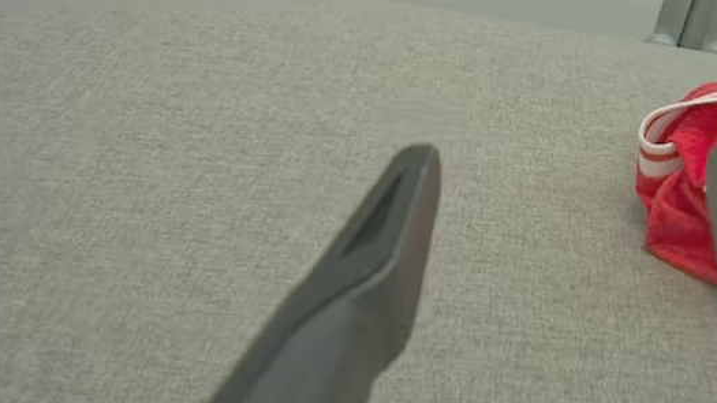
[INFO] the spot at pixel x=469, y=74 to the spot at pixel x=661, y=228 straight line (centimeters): 14.0
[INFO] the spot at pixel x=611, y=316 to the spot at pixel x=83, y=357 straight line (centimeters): 15.9
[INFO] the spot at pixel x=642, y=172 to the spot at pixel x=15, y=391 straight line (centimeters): 20.3
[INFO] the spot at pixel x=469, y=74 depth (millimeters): 333
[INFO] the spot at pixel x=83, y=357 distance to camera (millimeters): 219
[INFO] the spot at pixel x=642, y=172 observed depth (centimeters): 23.2
